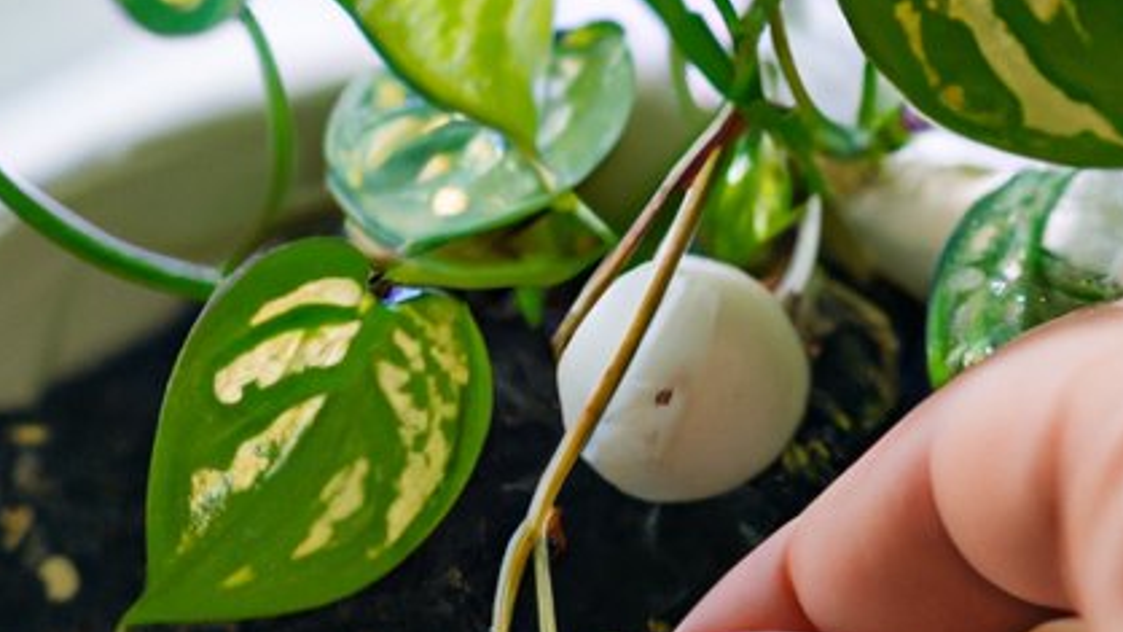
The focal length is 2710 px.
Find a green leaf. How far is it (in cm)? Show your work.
Pixel: (307, 439)
Edges: (170, 622), (412, 297)
Size in pixels = √((412 − 170)² + (622 − 297)²) = 405 px
Real size ≈ 3.8 cm
Distance from the camera = focal length × real size / size in pixels = 2710 × 3.8 / 405 = 25.4 cm
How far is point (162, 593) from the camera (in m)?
0.249
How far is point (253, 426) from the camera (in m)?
0.255
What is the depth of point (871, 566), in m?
0.233
